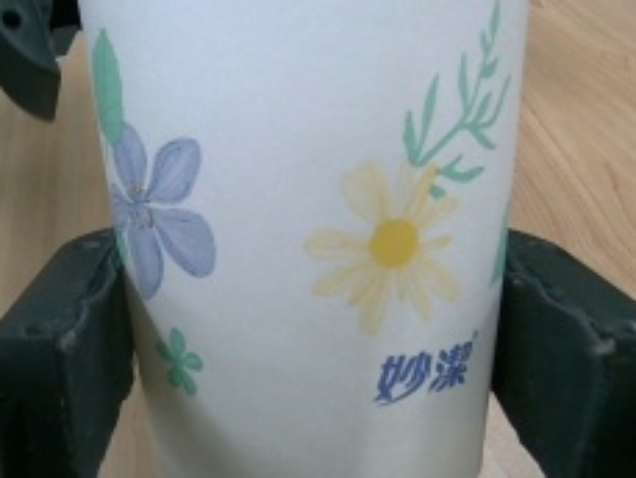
Question: I'd like the distance from the camera to the point at (573, 29). Use cm. Digits only.
Answer: 39.3

Question: How much is the distance from the point at (342, 215) to the point at (145, 168)? Use cm. Digits only.
Answer: 2.4

Question: How long would a straight line from the point at (573, 29) to the point at (587, 282) be? Use cm. Digits only.
Answer: 35.9

Question: What is the depth value of the point at (498, 340)? Use cm. Digits only.
Answer: 9.3

Question: Please identify which of the point at (587, 282) and the point at (126, 451) is nearest the camera.
Answer: point at (587, 282)

